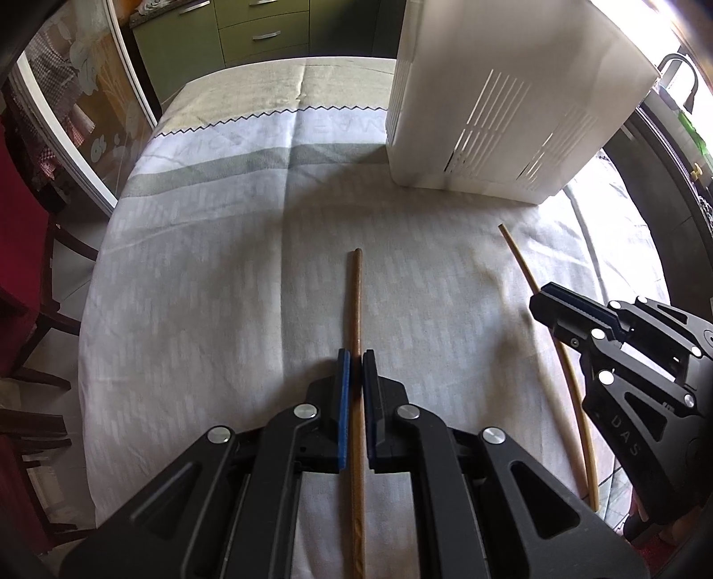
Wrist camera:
The point at (x=287, y=94) to the point at (x=416, y=308), how far? Give it in centimetres. Return JSON.
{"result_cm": 22.4}

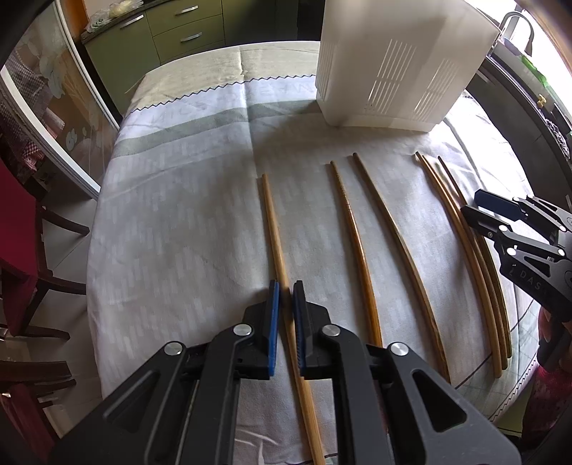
The point at (x=164, y=93) to the point at (x=189, y=68), how far? Give it in centimetres. Return JSON.
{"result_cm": 6.5}

